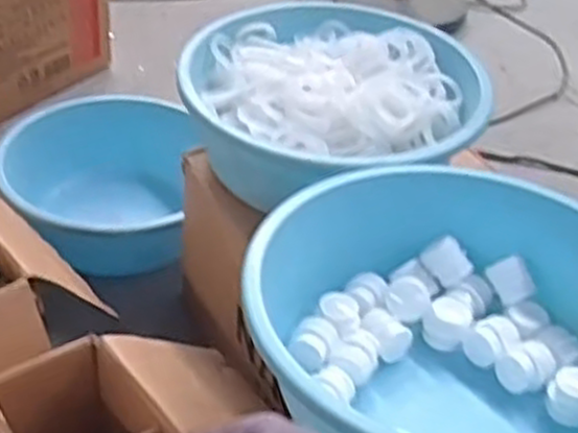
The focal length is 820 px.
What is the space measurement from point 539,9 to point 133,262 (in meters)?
1.335

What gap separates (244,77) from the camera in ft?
3.158

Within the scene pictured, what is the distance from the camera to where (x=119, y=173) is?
1.386m

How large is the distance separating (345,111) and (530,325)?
309mm

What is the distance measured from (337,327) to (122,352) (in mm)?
206

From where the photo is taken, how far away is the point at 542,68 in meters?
1.860

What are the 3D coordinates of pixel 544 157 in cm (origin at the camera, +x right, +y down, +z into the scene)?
(47.2, -11.0, 158.3)

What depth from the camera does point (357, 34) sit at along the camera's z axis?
3.473 feet

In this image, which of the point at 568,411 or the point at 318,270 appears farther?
the point at 318,270

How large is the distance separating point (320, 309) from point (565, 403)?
0.234 meters

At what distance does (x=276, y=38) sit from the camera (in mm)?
1068

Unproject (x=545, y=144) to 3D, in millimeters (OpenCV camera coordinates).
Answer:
(482, -136, 1609)

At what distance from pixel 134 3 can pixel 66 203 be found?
645 millimetres

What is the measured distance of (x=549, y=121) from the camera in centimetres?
165.4

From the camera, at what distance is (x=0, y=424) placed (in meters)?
0.709

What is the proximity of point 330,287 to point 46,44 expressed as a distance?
91.8 centimetres

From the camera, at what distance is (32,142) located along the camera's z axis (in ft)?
4.234

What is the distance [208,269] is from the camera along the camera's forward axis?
105.6 centimetres

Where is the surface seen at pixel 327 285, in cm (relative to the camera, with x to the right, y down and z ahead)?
(3.8, 7.1, 83.6)
